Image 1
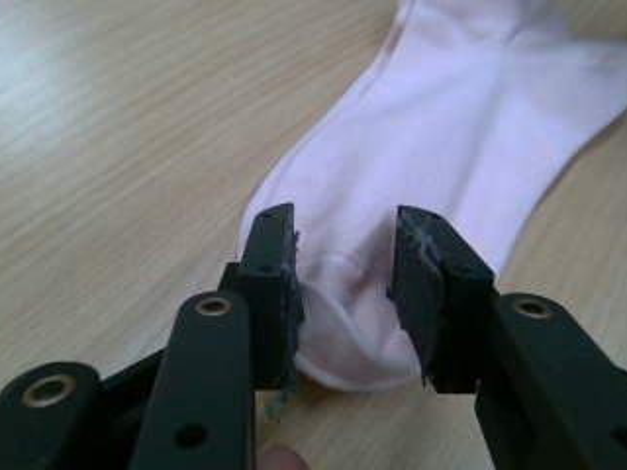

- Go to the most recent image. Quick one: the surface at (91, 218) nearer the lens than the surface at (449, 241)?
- No.
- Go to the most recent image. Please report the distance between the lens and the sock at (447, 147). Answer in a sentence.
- As far as I can tell, the sock at (447, 147) is 13.3 cm from the camera.
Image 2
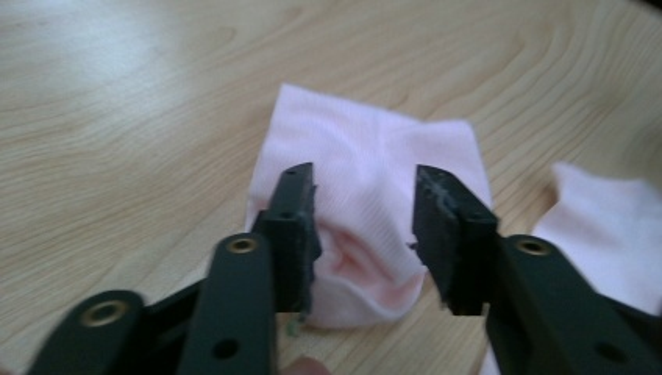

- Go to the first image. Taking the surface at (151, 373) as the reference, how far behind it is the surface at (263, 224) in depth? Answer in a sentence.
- Relative to the camera, the surface at (263, 224) is deeper than the surface at (151, 373) by 2.1 cm.
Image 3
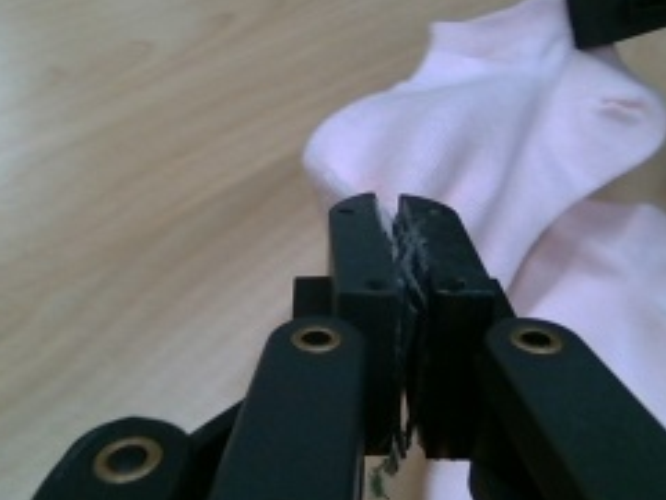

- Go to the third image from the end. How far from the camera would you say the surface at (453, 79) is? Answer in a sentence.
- The camera sees the surface at (453, 79) at a depth of 16.1 cm.
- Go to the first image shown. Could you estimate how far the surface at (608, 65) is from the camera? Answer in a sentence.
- The surface at (608, 65) lies at roughly 18.0 cm from the camera.
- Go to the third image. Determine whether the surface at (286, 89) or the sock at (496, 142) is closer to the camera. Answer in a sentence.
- Of the surface at (286, 89) and the sock at (496, 142), the camera is closer to the sock at (496, 142).
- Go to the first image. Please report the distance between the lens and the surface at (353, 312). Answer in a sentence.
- Along the camera's viewing axis, the surface at (353, 312) is 9.5 cm out.
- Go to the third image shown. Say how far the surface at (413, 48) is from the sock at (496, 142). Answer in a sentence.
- The Euclidean distance from the surface at (413, 48) to the sock at (496, 142) measures 15.8 cm.
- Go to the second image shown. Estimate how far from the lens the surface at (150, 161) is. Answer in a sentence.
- The range from the camera to the surface at (150, 161) is 13.4 cm.
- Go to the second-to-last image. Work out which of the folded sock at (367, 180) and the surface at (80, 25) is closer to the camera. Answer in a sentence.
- Of the folded sock at (367, 180) and the surface at (80, 25), the camera is closer to the folded sock at (367, 180).
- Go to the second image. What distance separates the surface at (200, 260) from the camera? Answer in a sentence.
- The camera is separated from the surface at (200, 260) by 11.6 cm.
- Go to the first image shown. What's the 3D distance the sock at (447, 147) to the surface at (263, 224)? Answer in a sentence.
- The distance from the sock at (447, 147) to the surface at (263, 224) is 7.3 cm.
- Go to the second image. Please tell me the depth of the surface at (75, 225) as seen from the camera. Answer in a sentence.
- The camera is separated from the surface at (75, 225) by 11.4 cm.
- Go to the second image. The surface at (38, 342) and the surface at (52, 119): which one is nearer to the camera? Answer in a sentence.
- Between the surface at (52, 119) and the surface at (38, 342), the nearer to the camera turns out to be the surface at (38, 342).
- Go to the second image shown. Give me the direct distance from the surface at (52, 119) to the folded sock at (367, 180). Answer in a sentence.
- The estimated distance from the folded sock at (367, 180) to the surface at (52, 119) is 13.0 cm.
